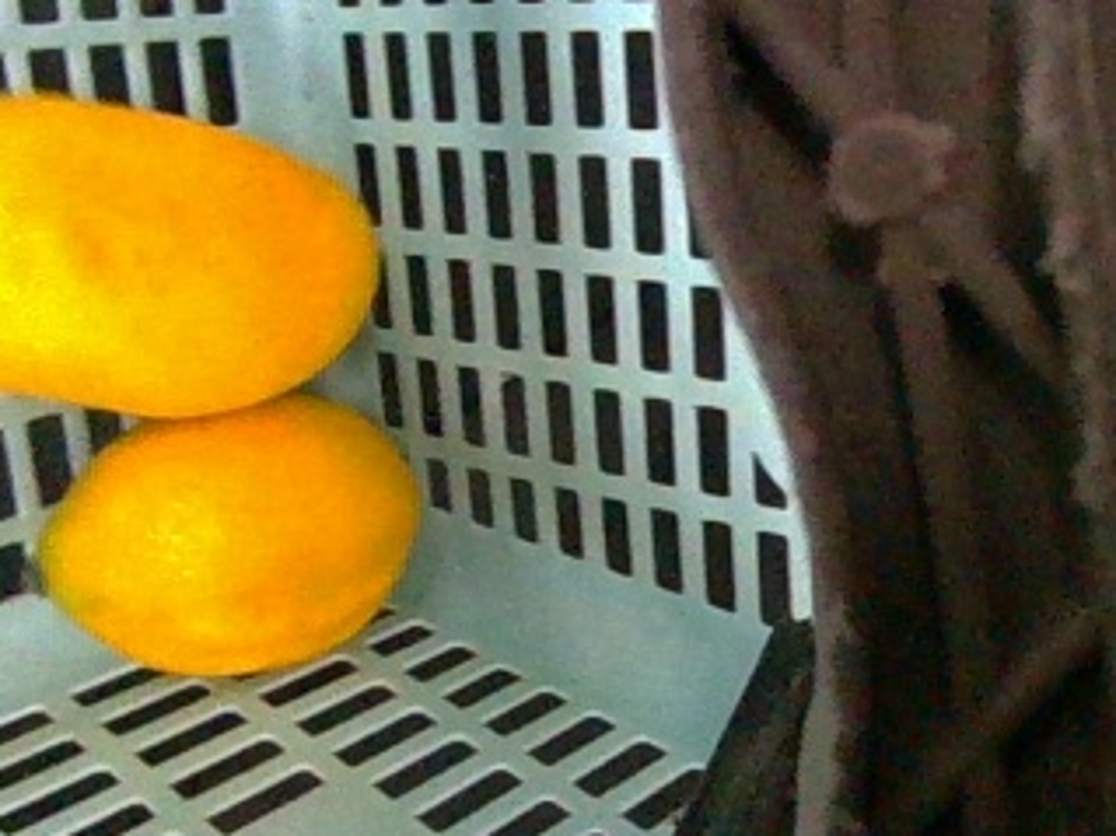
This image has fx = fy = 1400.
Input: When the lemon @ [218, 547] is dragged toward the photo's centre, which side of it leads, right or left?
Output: Right
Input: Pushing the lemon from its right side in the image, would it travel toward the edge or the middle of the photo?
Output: The edge
